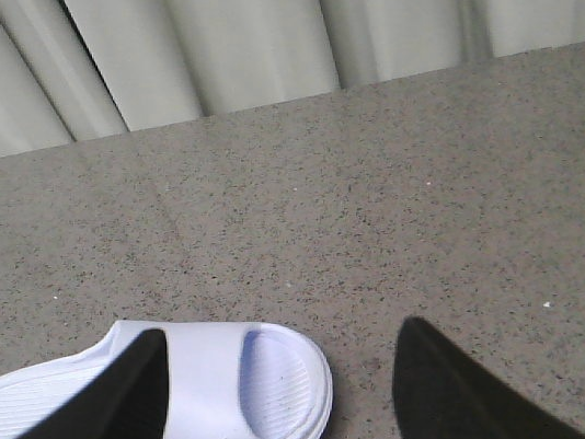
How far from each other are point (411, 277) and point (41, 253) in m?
0.342

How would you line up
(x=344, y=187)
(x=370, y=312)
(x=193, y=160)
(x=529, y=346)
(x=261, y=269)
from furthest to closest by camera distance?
(x=193, y=160), (x=344, y=187), (x=261, y=269), (x=370, y=312), (x=529, y=346)

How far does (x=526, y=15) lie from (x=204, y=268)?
1.376 feet

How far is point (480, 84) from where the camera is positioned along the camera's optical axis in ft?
1.803

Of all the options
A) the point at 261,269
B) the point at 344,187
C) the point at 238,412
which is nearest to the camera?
the point at 238,412

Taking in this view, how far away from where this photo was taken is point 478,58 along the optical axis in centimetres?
59.4

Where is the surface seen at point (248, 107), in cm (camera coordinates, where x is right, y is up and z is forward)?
(-5.4, 13.5, 64.8)

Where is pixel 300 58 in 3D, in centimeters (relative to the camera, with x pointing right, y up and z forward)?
(0.9, 17.7, 59.0)

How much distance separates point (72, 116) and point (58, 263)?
249 mm

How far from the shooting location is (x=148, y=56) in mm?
592

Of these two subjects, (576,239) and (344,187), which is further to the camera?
(344,187)

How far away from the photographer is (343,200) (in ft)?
1.500

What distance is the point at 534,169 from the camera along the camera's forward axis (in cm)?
43.2

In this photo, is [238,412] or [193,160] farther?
[193,160]

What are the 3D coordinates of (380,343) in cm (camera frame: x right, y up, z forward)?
(5.5, -7.8, 33.9)

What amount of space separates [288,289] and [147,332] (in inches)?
11.23

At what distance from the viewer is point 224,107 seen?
65.4cm

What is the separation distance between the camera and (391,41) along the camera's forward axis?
1.889ft

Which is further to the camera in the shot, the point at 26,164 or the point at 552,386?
the point at 26,164

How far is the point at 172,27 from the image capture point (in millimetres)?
593

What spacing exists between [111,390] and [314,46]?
0.542m

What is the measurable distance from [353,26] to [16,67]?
387 millimetres

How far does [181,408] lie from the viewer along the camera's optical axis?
0.928 feet
